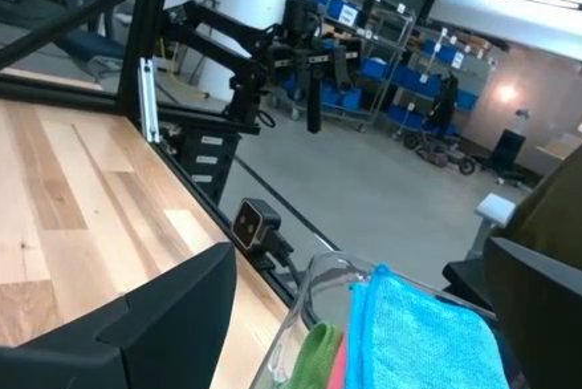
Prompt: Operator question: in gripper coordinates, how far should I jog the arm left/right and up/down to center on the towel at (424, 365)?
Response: right by 0.048 m; down by 0.118 m

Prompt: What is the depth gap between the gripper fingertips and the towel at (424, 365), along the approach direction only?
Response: 0.091 m

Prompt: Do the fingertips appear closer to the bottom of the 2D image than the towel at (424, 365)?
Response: no

